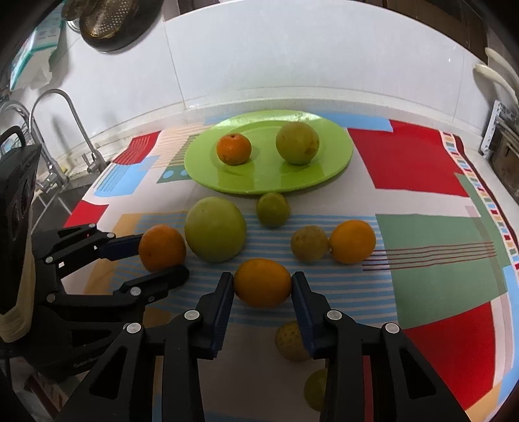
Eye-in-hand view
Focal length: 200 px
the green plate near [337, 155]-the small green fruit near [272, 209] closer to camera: the small green fruit
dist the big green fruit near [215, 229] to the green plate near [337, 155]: 16 centimetres
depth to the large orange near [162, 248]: 13 centimetres
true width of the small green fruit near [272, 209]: 3 centimetres
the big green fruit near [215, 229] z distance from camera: 13 centimetres
